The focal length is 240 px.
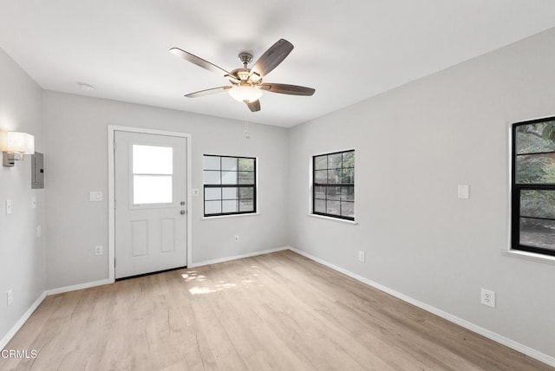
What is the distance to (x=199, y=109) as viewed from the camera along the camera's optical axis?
3701mm

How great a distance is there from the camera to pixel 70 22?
171cm

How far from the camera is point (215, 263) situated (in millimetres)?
4062

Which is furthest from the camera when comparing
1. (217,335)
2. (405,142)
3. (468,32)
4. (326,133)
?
(326,133)

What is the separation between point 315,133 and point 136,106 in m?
2.85

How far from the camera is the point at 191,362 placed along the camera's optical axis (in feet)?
6.00

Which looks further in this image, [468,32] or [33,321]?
[33,321]

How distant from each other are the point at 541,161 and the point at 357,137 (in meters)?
1.86

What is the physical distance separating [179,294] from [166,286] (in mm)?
341

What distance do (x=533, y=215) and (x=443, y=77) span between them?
1.50m

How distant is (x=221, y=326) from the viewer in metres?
2.30

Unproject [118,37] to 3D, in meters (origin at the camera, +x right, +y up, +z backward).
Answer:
(-1.27, 1.18, -1.88)

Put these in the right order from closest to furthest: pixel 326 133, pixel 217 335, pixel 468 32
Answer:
pixel 468 32
pixel 217 335
pixel 326 133

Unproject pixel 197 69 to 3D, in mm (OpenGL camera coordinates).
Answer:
(-820, 1183, -2402)

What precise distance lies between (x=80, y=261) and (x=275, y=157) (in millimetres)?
3422

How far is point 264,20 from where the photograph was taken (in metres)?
1.68

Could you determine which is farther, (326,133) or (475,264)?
(326,133)

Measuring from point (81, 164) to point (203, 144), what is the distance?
1.64m

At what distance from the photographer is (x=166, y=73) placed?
8.14 ft

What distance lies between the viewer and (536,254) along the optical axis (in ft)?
6.22

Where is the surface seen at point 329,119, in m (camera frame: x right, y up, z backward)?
(0.86, 1.10, -3.90)

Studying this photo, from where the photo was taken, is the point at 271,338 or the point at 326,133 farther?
the point at 326,133

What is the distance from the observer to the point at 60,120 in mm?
2994
